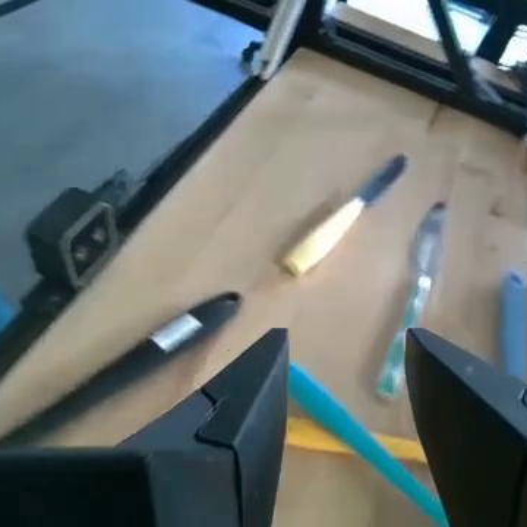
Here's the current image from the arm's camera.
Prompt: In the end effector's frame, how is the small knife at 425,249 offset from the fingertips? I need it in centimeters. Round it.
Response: 9 centimeters right, 8 centimeters down and 30 centimeters forward

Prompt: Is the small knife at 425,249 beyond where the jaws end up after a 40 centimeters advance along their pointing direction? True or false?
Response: false

